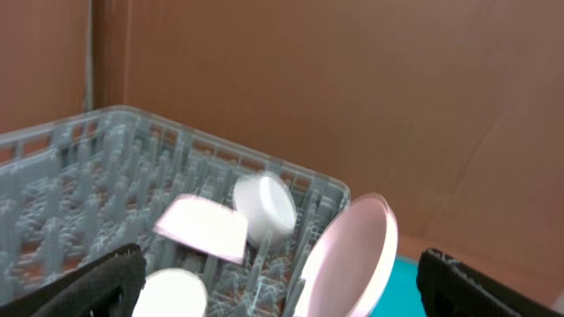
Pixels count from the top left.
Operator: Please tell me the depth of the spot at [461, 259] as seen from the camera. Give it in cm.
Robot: 66.6
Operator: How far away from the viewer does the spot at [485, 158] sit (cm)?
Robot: 59.5
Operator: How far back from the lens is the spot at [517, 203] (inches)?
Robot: 24.5
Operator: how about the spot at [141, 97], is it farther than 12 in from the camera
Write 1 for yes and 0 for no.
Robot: 1
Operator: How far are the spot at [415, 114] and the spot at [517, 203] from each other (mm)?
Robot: 314
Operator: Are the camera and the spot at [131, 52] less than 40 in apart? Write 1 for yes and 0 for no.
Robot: 1
